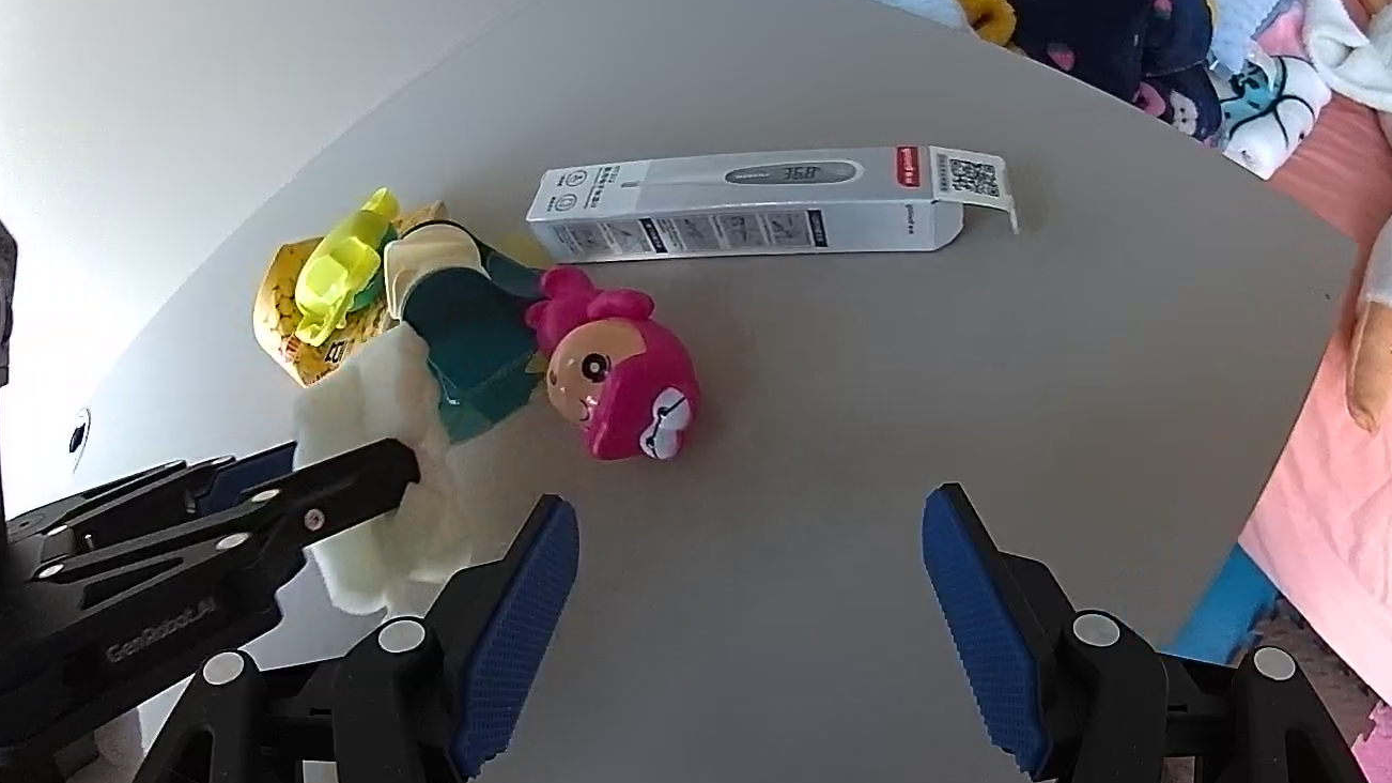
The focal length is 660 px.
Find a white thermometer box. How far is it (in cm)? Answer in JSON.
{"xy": [901, 195], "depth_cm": 19.1}
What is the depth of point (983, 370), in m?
0.181
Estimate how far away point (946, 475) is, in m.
0.167
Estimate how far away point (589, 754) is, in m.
0.141
